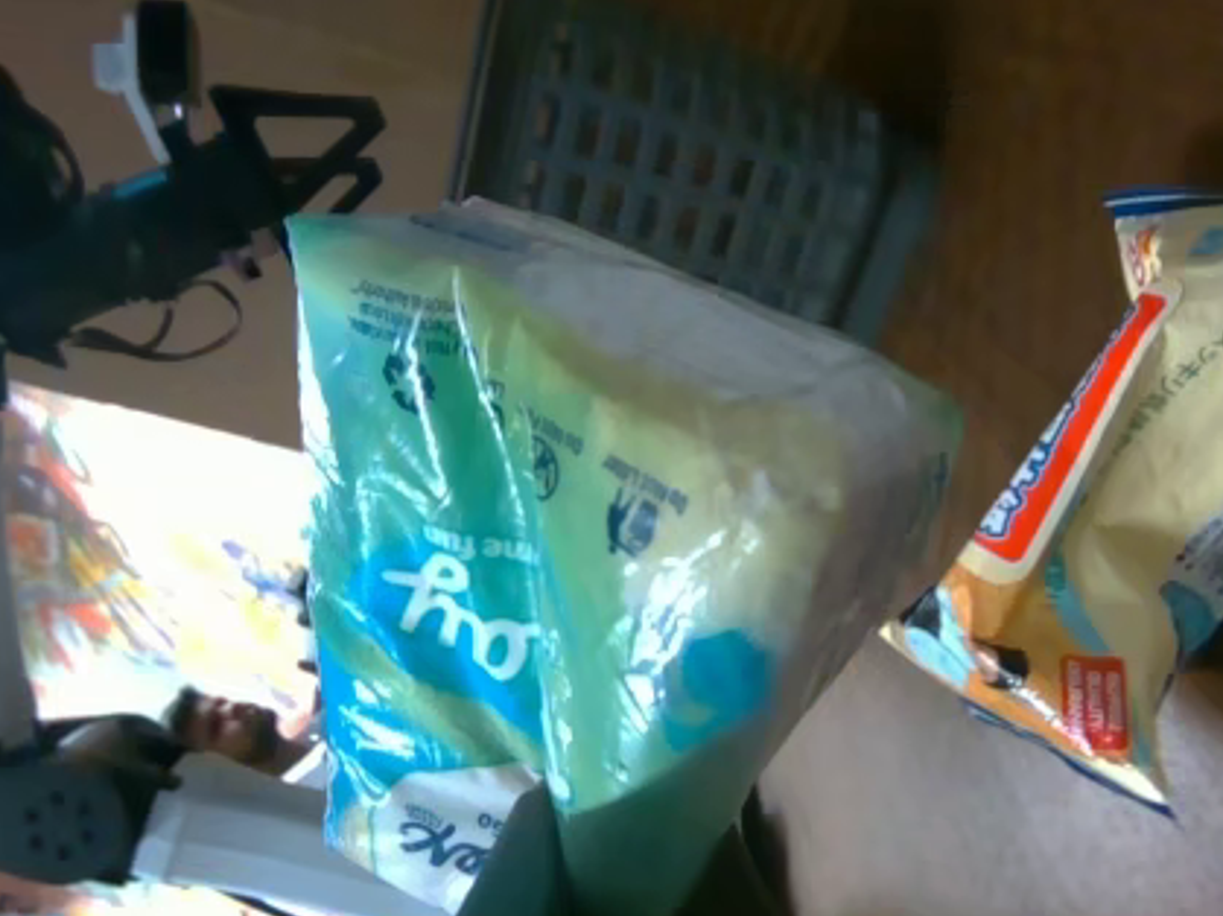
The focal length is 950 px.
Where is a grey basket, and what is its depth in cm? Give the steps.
Location: (640, 135)
Edge pixels: (479, 74), (921, 234)
Span in pixels = √((921 - 479)² + (234 - 74)²) = 470 px
True span ≈ 27.9 cm
Depth = focal length × true span / span in pixels = 950 × 27.9 / 470 = 56.4 cm
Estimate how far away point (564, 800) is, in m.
0.078
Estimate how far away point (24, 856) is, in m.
0.466
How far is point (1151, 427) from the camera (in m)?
0.275
